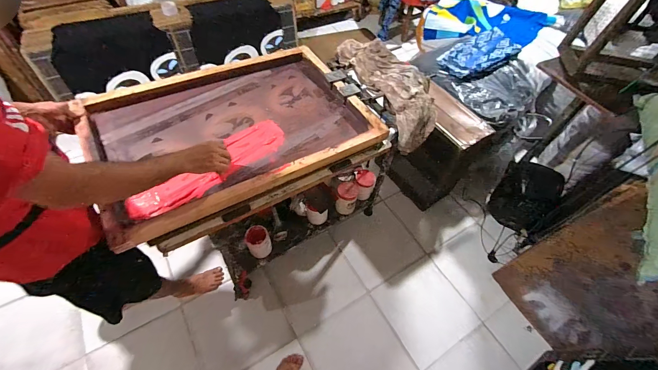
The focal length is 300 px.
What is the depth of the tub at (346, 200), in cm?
144.9
